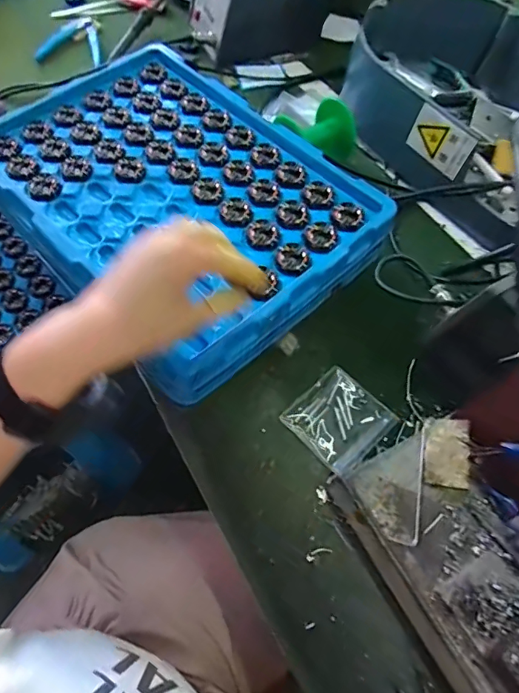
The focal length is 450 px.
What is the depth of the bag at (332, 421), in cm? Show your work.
Edges: (307, 390), (369, 452)
Real size ≈ 7.7 cm
Size in pixels = √((369 − 307)² + (452 − 390)²) = 88 px
Distance = focal length × real size / size in pixels = 450 × 7.7 / 88 = 39.4 cm
